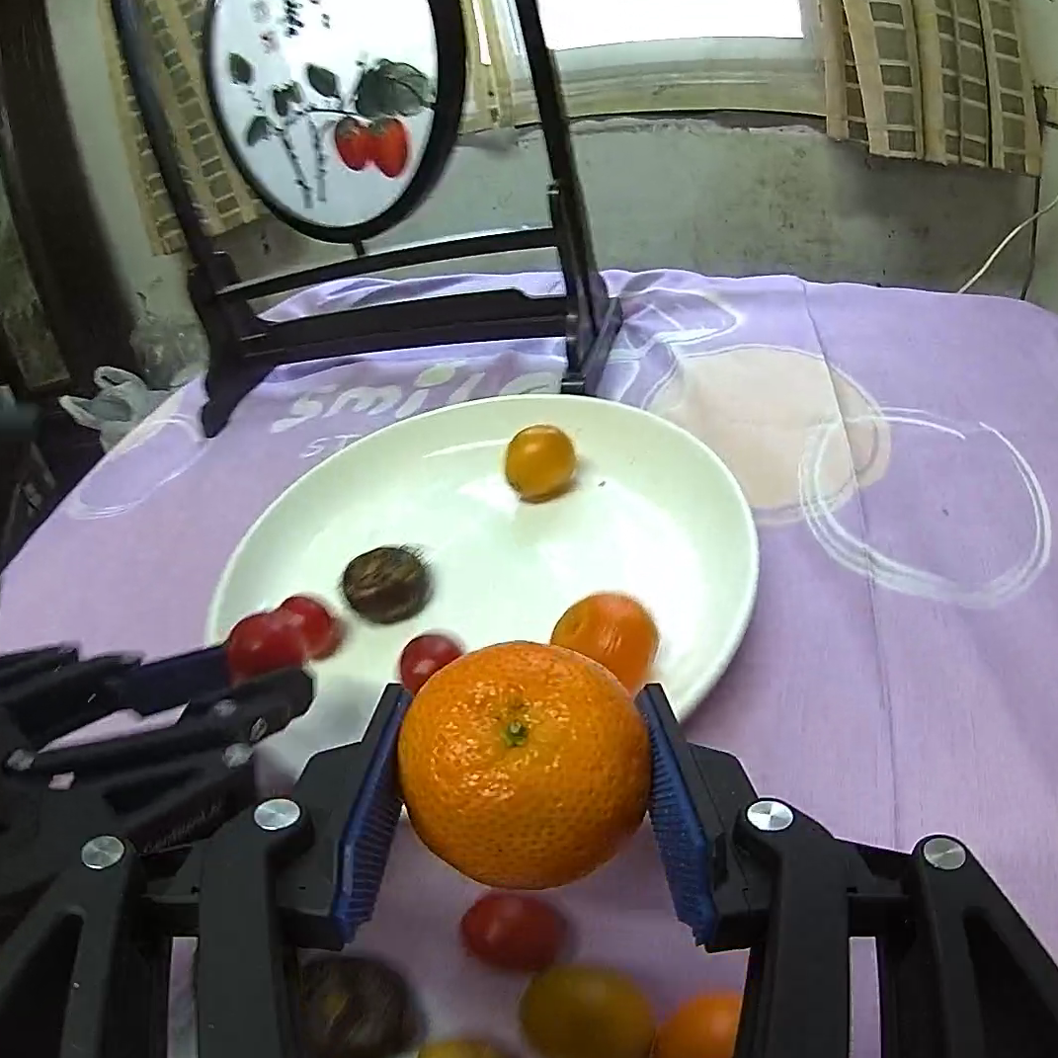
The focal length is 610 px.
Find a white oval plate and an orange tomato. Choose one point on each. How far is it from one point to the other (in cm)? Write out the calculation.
White oval plate: pixel (657, 521), depth ≈ 29.9 cm
Orange tomato: pixel (608, 628), depth ≈ 21.6 cm
Gap in the image plane ≈ 5.5 cm
Depth gap = 29.9 − 21.6 = 8.3 cm
Total distance = √(gap in the image plane² + depth gap²) = √(5.5² + 8.3²) = 10.0 cm
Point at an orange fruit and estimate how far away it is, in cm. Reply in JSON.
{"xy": [520, 748], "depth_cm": 9.0}
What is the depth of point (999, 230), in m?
0.674
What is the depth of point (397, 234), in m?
1.048
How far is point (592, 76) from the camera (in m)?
0.780
